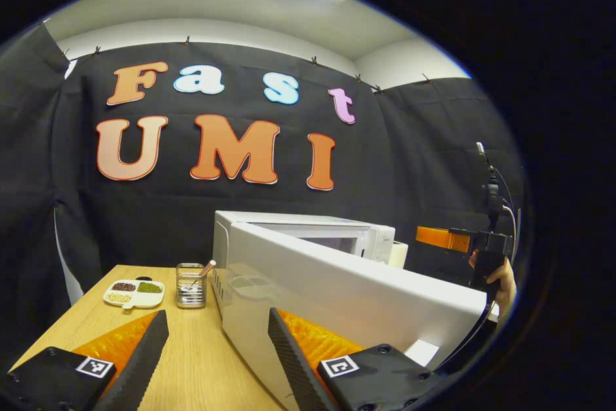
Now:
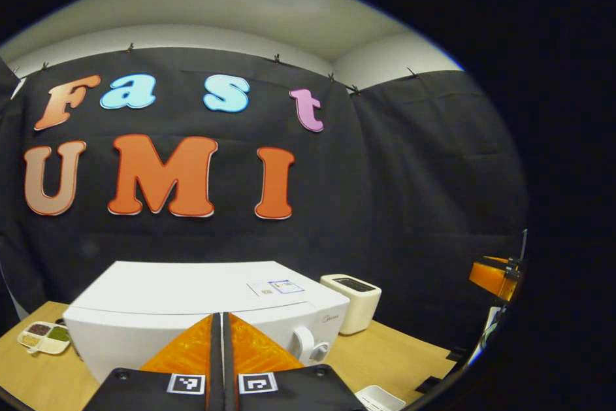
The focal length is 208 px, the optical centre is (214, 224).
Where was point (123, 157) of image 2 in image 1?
[204, 132]
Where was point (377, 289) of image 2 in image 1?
[405, 245]
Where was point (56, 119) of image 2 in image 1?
[131, 97]
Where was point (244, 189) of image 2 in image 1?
[298, 164]
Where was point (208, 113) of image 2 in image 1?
[269, 103]
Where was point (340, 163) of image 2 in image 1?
[368, 150]
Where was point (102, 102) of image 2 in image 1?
[176, 86]
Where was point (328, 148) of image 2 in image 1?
[359, 137]
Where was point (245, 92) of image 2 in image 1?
[295, 88]
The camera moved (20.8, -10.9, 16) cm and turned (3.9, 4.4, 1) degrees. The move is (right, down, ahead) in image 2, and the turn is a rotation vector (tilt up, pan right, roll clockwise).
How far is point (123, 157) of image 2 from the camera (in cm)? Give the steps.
Match in image 1: (204, 132)
Lens distortion: too large to triangulate
Depth by eye ≈ 66.0 cm
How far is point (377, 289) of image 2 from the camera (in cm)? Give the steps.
Match in image 1: (405, 245)
Lens distortion: too large to triangulate
Depth by eye ≈ 45.0 cm
